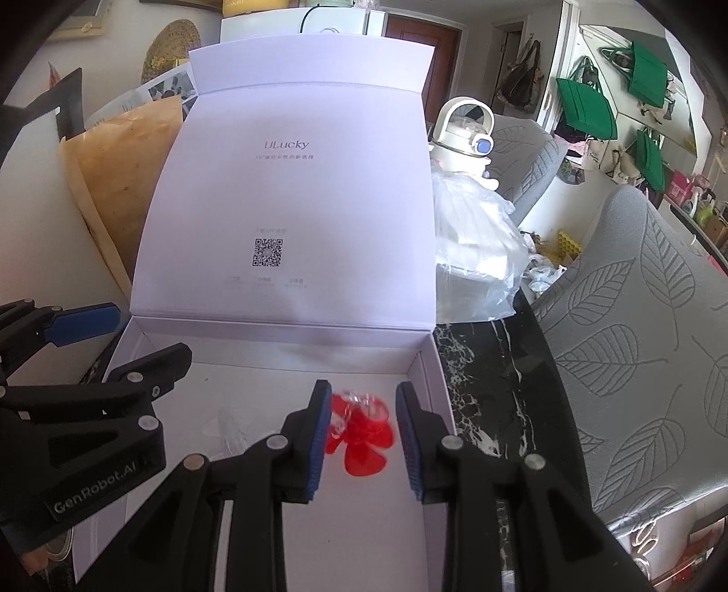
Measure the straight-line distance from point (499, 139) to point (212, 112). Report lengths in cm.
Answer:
58.3 cm
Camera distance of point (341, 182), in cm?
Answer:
18.2 cm
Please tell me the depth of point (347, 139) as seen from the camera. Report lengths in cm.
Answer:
18.7 cm
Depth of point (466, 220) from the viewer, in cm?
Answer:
19.6 cm
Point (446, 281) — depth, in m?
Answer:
0.196 m
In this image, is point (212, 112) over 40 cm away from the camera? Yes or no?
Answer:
no
